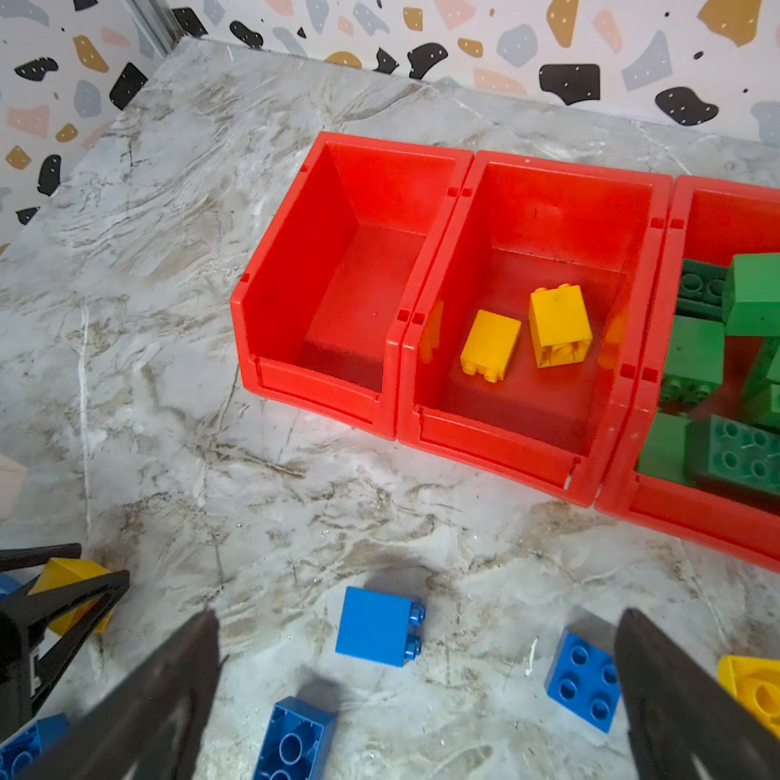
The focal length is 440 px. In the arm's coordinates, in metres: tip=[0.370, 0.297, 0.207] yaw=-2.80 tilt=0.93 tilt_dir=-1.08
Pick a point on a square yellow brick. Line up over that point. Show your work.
Square yellow brick: at (559, 312)
Spot straight below the gripper: (475, 619)
Offset right in the image ≈ 0.068 m
Offset up in the image ≈ 0.167 m
Image right, in the arm's axes = (cos(yaw), sin(yaw)) = (cos(-2.80), sin(-2.80)) = (-0.942, -0.335)
Image up, in the arm's axes = (-sin(yaw), cos(yaw)) = (0.335, -0.942)
Move = offset right × image right + offset up × image up = 0.068 × (-0.942, -0.335) + 0.167 × (0.335, -0.942) = (-0.008, -0.180) m
Target = tip + move = (0.370, 0.297) + (-0.008, -0.180) = (0.362, 0.117) m
Distance to move = √((-0.008)² + (-0.180)²) = 0.180 m
Lined up to begin with (within 0.02 m)? 0.180 ≥ 0.02, so no
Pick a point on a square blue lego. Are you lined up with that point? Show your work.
Square blue lego: at (377, 637)
Spot straight below the gripper: (475, 619)
Offset right in the image ≈ -0.050 m
Offset up in the image ≈ -0.008 m
Image right, in the arm's axes = (cos(yaw), sin(yaw)) = (cos(-2.80), sin(-2.80)) = (-0.942, -0.335)
Image up, in the arm's axes = (-sin(yaw), cos(yaw)) = (0.335, -0.942)
Move = offset right × image right + offset up × image up = -0.050 × (-0.942, -0.335) + (-0.008) × (0.335, -0.942) = (0.044, 0.024) m
Target = tip + move = (0.370, 0.297) + (0.044, 0.024) = (0.414, 0.321) m
Distance to move = √(0.044² + 0.024²) = 0.050 m
Lined up (within 0.02 m)? 0.050 ≥ 0.02, so no
